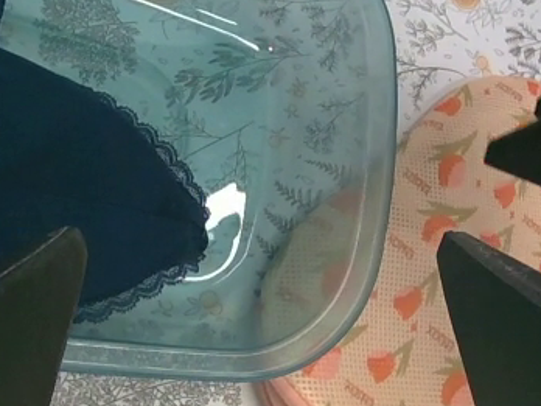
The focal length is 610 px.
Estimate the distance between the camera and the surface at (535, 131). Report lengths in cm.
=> 26.1
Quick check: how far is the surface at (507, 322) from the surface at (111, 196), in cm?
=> 22.2
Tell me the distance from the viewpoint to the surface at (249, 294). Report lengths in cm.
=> 36.3
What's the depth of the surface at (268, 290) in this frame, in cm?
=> 34.8
